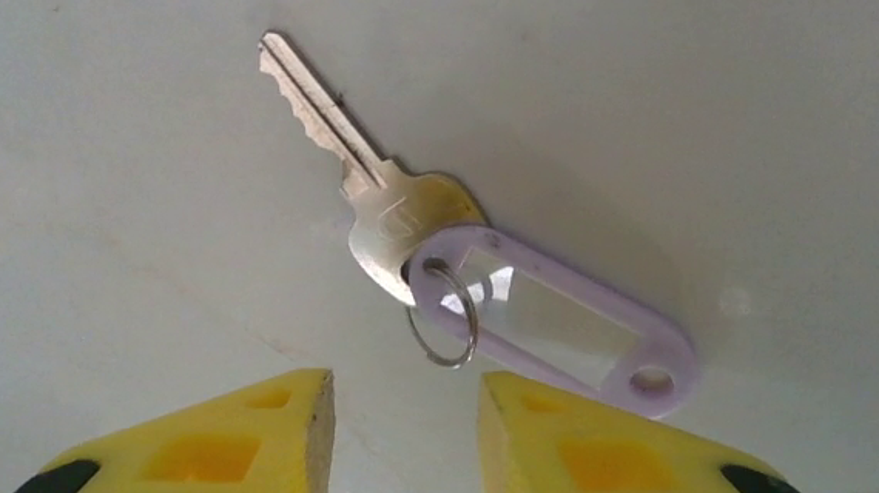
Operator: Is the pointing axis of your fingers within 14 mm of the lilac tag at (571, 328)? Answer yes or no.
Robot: no
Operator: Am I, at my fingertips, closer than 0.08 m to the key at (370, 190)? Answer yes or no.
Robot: yes
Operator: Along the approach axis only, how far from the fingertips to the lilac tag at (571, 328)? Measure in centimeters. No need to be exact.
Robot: 1 cm
